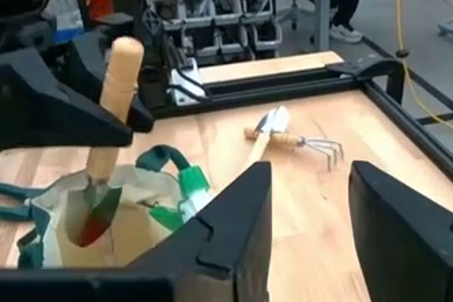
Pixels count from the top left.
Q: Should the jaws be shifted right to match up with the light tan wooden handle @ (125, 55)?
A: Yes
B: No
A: B
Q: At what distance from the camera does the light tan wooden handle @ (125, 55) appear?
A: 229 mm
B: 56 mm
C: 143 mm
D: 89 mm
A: A
